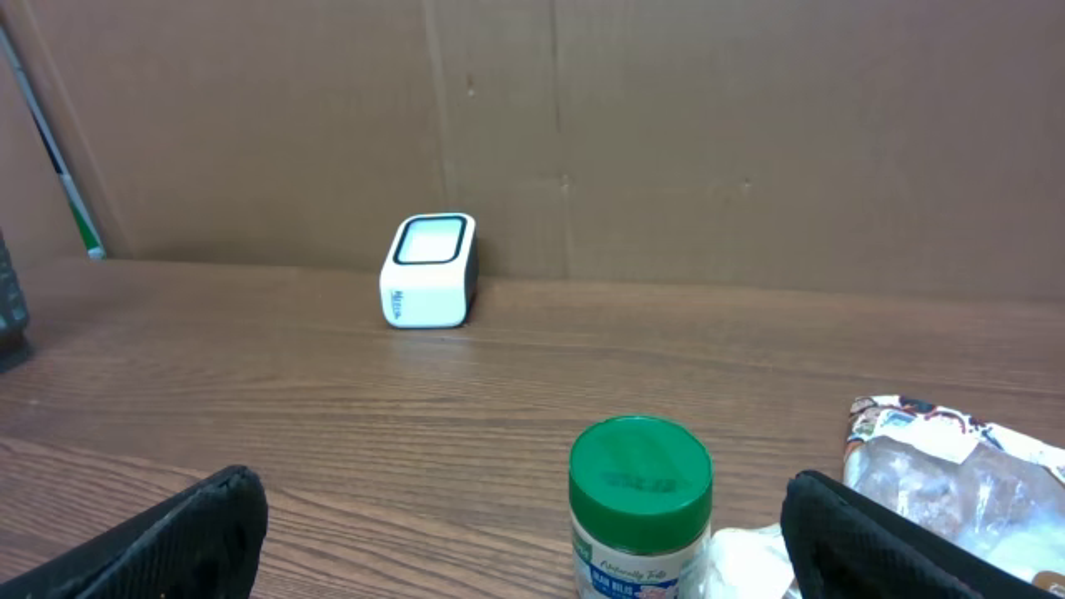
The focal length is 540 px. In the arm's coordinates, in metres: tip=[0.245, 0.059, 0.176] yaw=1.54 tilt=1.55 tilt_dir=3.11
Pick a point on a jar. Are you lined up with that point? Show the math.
Jar: at (641, 465)
Where the gripper would land if it went straight down: below the picture
Error right in the picture: about 0.042 m
Error up in the picture: about 0.116 m
Picture right, in the arm's axes = (cos(yaw), sin(yaw)) = (cos(1.54), sin(1.54)) = (0.031, 1.000)
Picture up, in the arm's axes = (-sin(yaw), cos(yaw)) = (-1.000, 0.031)
Move = error right * picture right + error up * picture up = 0.042 * (0.031, 1.000) + 0.116 * (-1.000, 0.031) = (-0.115, 0.046) m
Goal = tip + move = (0.245, 0.059) + (-0.115, 0.046) = (0.130, 0.105) m
Length of the move = sqrt((-0.115)^2 + 0.046^2) = 0.124 m
Lined up (within 0.02 m)? 0.124 >= 0.02, so no
